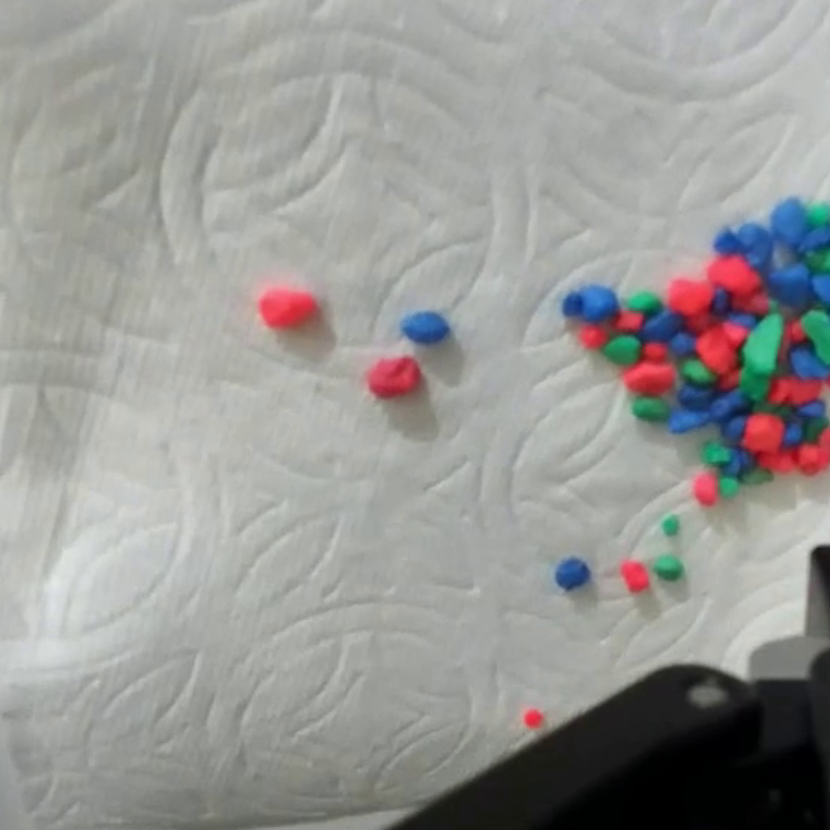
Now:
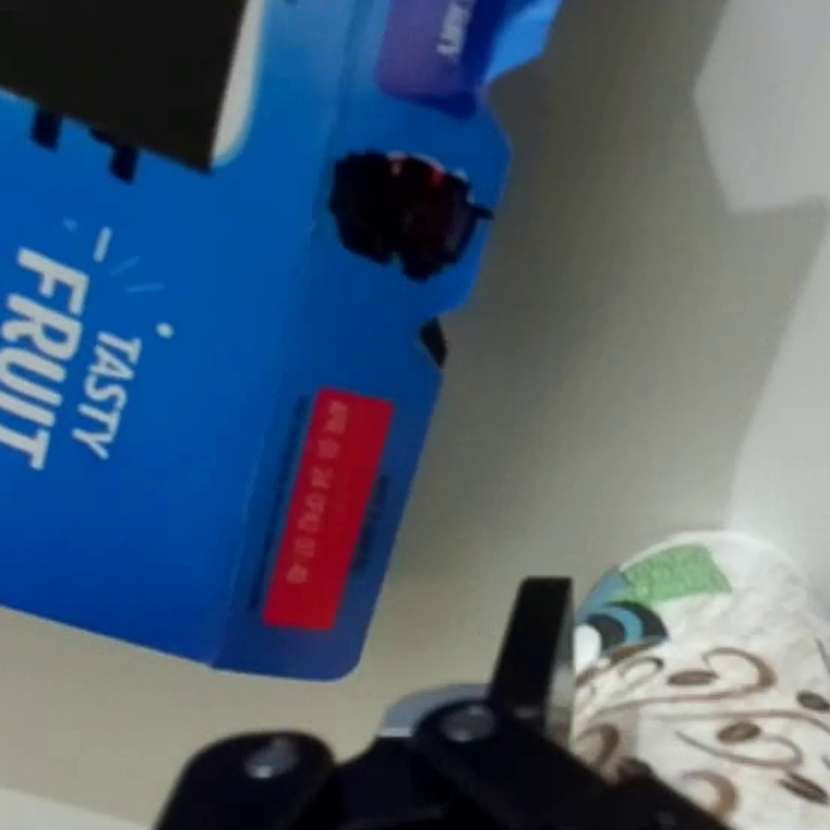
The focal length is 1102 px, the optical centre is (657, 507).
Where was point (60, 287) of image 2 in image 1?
out of view
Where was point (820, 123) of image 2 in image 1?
out of view
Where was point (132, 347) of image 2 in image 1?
out of view
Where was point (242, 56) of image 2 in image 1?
out of view
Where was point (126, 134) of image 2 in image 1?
out of view
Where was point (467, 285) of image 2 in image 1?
out of view
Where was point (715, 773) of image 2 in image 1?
out of view
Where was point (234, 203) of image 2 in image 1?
out of view
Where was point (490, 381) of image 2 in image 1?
out of view
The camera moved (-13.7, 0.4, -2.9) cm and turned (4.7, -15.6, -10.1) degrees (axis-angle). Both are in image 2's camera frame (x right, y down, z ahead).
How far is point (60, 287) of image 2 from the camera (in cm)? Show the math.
In image 1: out of view, so can't triangulate
Estimated depth ≈ 17.9 cm
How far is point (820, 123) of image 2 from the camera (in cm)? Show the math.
In image 1: out of view, so can't triangulate
Estimated depth ≈ 21.3 cm
